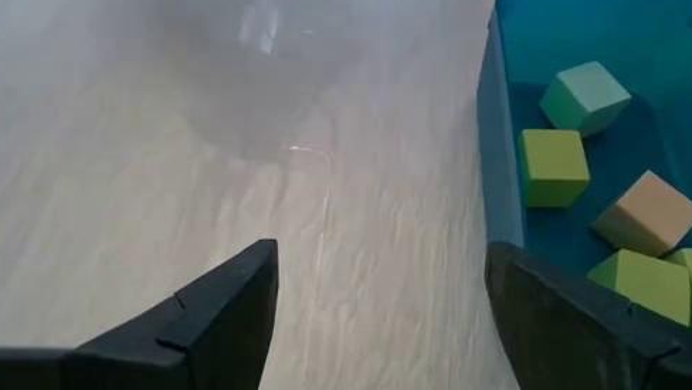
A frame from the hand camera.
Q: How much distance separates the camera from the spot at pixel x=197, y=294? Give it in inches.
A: About 2.9 in from the camera.
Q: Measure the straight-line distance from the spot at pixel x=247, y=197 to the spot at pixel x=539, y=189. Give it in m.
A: ~0.156 m
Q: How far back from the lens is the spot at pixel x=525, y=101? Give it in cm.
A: I'd estimate 29.0 cm.
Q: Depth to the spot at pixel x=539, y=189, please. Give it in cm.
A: 23.6 cm, roughly.
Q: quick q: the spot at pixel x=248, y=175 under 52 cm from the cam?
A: yes
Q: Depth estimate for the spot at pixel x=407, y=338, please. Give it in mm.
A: It's 224 mm away.
